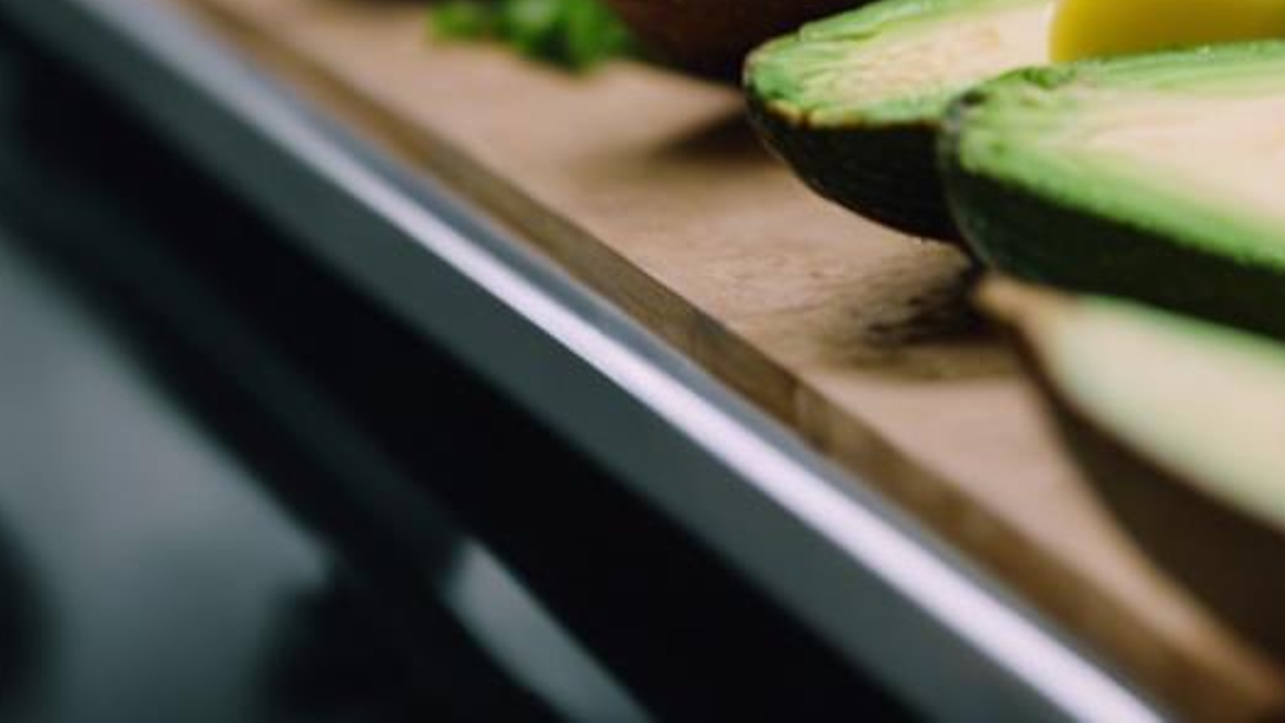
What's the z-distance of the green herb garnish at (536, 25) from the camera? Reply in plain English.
Roughly 0.572 metres.

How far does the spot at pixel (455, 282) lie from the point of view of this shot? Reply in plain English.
Roughly 0.497 metres from the viewpoint.

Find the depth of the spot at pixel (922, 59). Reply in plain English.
0.460 metres.

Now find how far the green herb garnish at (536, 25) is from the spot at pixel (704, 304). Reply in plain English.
Around 0.122 metres, point to point.

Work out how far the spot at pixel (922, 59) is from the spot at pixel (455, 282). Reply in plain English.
Looks like 0.076 metres.

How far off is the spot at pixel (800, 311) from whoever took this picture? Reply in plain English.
Maybe 0.456 metres.

